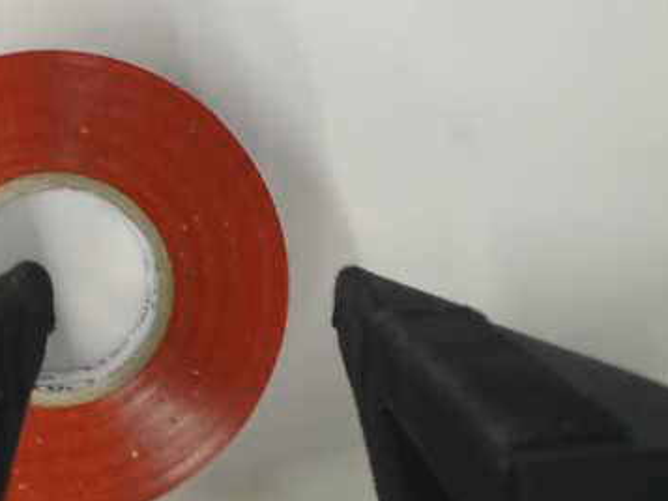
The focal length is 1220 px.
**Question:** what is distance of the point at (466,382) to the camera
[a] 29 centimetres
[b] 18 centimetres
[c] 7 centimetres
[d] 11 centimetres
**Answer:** [d]

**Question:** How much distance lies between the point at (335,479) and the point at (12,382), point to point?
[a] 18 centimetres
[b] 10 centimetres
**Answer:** [b]

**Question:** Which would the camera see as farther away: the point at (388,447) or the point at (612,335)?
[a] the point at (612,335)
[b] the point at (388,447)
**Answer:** [a]

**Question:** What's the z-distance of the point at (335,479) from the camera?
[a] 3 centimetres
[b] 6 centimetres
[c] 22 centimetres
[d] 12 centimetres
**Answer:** [c]

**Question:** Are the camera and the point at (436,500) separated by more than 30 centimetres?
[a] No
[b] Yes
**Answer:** [a]

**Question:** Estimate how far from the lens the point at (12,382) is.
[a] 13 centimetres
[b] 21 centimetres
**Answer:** [a]

